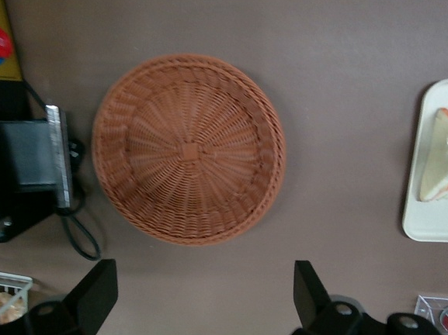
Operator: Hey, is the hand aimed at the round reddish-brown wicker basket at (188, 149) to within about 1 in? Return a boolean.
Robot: False
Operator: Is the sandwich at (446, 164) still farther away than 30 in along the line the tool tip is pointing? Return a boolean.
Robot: False
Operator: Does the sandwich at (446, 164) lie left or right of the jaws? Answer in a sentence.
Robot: To grasp the sandwich at (446, 164), the jaws have to slide right.
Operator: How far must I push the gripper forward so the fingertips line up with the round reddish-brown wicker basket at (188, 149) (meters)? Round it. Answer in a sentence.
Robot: The gripper's remaining advance to be level with the round reddish-brown wicker basket at (188, 149) is 0.33 m.
